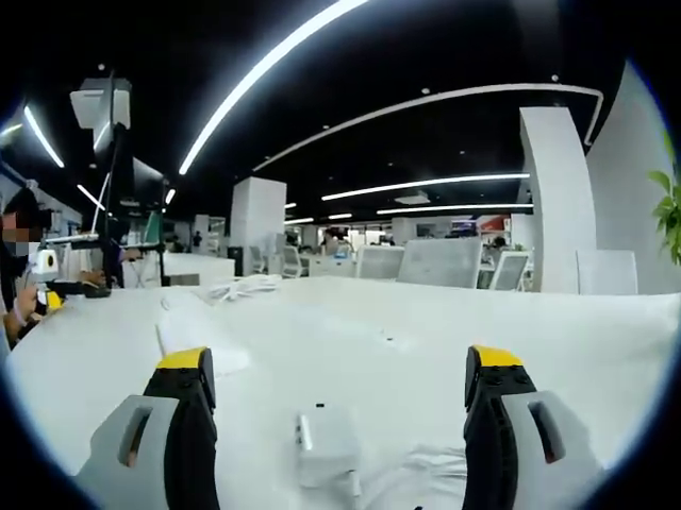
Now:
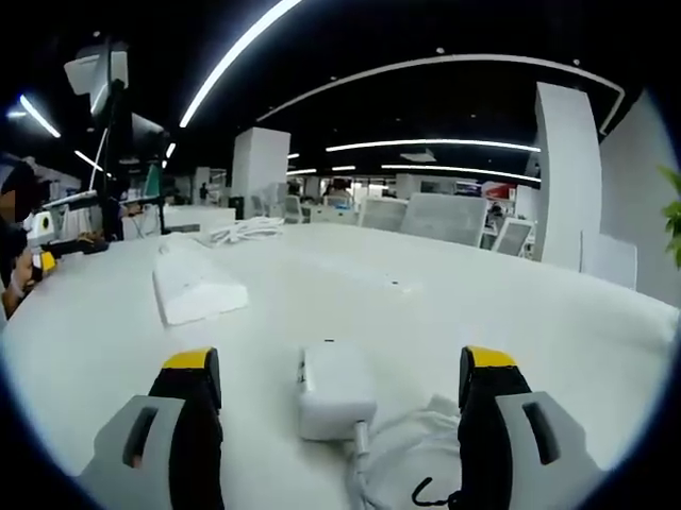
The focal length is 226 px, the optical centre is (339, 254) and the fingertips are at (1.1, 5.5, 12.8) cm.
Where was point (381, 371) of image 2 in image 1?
[374, 431]
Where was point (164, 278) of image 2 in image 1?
[167, 334]
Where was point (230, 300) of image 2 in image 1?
[231, 361]
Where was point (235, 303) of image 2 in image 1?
[237, 364]
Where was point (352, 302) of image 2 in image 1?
[348, 362]
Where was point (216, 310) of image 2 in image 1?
[219, 371]
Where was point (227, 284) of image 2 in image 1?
[228, 344]
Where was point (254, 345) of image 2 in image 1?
[256, 406]
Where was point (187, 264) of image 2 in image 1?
[189, 321]
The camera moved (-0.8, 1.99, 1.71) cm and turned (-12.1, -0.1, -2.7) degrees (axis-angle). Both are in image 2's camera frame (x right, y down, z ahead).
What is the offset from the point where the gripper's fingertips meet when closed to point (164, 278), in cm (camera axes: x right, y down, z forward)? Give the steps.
Same point in image 1: (167, 334)
Lens distortion: too large to triangulate
Depth ≈ 21.3 cm
Right of the camera ≈ -21.3 cm
Down from the camera ≈ 3.0 cm
From the fingertips = (right, down, depth) − fingertips = (-21.3, 3.0, 21.3) − (1.1, 5.5, 12.8) = (-22.4, -2.5, 8.5) cm
Between the fingers? no
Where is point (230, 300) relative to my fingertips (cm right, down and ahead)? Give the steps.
Same point in image 1: (231, 361)
Lens distortion: too large to triangulate
Depth ≈ 20.8 cm
Right of the camera ≈ -11.1 cm
Down from the camera ≈ 4.7 cm
From the fingertips = (right, down, depth) − fingertips = (-11.1, 4.7, 20.8) − (1.1, 5.5, 12.8) = (-12.2, -0.8, 8.0) cm
Between the fingers? no
